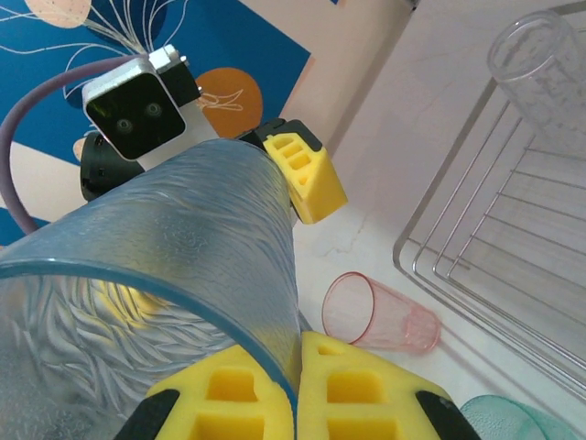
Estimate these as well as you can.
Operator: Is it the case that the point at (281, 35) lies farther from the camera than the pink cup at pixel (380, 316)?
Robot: yes
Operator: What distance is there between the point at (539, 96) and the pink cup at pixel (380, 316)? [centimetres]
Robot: The point at (539, 96) and the pink cup at pixel (380, 316) sit about 25.5 centimetres from each other.
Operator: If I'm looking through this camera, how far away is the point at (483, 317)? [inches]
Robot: The camera is separated from the point at (483, 317) by 16.1 inches.
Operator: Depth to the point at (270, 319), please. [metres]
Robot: Measured from the camera, the point at (270, 319) is 0.072 metres away.
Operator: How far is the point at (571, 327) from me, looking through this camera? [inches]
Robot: From the lens, the point at (571, 327) is about 13.6 inches away.
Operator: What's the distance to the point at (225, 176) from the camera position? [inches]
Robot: The estimated depth of the point at (225, 176) from the camera is 4.6 inches.
